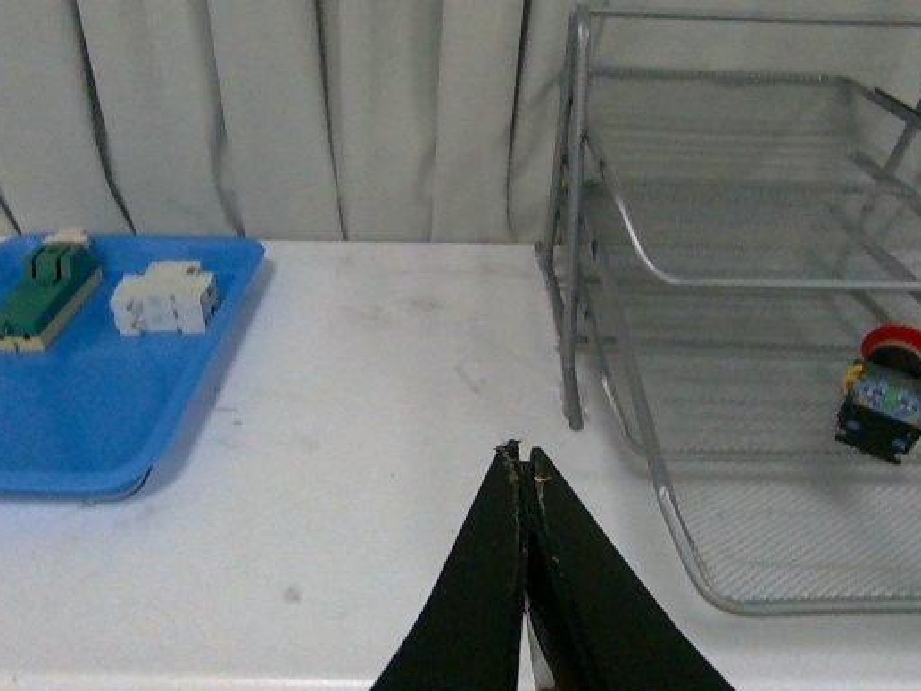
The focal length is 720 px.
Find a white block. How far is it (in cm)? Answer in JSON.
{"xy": [161, 297], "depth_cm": 59.3}
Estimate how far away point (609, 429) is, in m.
0.503
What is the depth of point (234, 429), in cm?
50.4
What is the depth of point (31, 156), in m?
0.675
